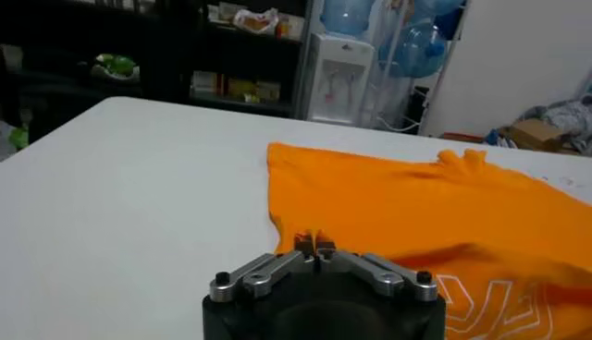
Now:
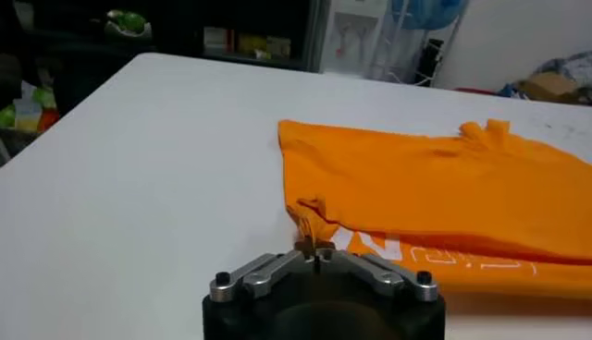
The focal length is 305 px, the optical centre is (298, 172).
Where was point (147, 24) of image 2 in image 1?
[136, 67]
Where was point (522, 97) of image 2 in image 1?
[508, 143]
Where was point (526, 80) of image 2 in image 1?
[511, 126]
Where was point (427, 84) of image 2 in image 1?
[415, 129]
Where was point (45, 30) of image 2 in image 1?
[32, 72]
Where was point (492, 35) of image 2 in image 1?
[475, 83]
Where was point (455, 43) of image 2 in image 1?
[441, 91]
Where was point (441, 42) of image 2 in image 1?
[427, 90]
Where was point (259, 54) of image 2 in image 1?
[248, 97]
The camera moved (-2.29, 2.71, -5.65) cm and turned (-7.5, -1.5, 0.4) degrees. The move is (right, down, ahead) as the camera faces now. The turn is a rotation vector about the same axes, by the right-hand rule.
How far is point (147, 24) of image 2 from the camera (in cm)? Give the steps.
In image 1: (136, 67)
Lens distortion: small
Without the rotation = (136, 67) rotated by (7.5, 1.5, -0.4) degrees = (137, 23)
Parallax in x = 137 - 147 = -10 px
Pixels from centre = 137 - 298 = -161 px
Depth = (focal length * move right - pixels from centre * move ahead) / parallax = (305 * (-2.29) - (-161) * (-5.65)) / (-10) = (-698.45 - 909.65) / (-10) = -1608.1 / (-10) = 160.8 cm
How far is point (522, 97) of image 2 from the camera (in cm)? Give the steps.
In image 1: (508, 143)
Lens distortion: small
Without the rotation = (508, 143) rotated by (7.5, 1.5, -0.4) degrees = (524, 99)
Parallax in x = 524 - 522 = 2 px, too small to triangulate
Depth ~ 203.4 cm
